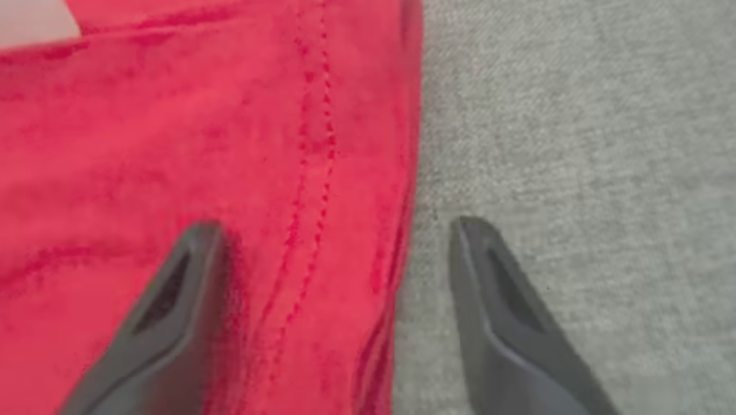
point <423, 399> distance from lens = 3.4in
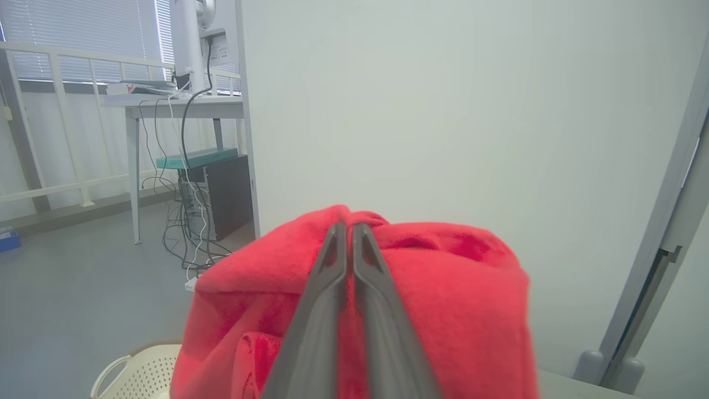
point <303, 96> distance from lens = 28.1in
